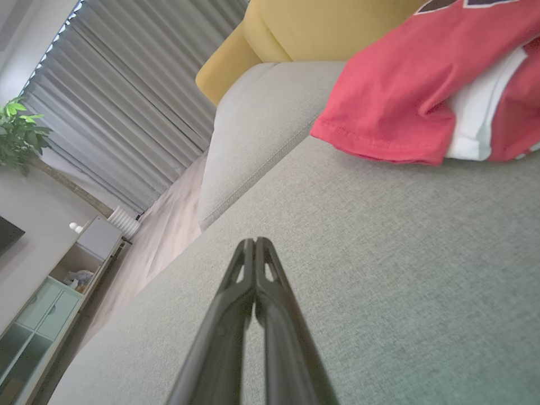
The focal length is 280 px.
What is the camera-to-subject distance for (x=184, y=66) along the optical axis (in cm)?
328.5

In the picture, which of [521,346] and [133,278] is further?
[133,278]

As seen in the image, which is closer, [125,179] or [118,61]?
[118,61]

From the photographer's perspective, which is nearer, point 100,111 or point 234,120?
point 234,120

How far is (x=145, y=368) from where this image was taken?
0.279 m

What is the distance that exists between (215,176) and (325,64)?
41.4cm

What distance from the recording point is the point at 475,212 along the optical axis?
165mm

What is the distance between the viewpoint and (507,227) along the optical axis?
148mm

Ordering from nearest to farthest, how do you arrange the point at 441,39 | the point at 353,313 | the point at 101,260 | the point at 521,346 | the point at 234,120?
1. the point at 521,346
2. the point at 353,313
3. the point at 441,39
4. the point at 234,120
5. the point at 101,260

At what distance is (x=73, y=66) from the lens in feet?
10.159

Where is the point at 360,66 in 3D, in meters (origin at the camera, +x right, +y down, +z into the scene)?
(0.079, -0.118, 0.254)

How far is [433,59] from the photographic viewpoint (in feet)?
0.635

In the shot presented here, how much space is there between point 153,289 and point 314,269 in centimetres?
33.8

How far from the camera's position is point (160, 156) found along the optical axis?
11.978 ft

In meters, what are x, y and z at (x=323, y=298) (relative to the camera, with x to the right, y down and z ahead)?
(0.037, 0.067, 0.191)

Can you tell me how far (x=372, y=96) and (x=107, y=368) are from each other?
45.5 cm

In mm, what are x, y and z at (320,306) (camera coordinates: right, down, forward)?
(35, 72, 188)

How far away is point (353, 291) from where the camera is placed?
180 mm

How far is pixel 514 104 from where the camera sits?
0.522ft

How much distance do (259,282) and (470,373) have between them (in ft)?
0.375

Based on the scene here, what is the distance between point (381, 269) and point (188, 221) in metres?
1.951

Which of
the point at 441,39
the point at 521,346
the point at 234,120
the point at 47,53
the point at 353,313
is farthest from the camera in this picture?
the point at 47,53

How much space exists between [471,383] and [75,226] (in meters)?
3.405
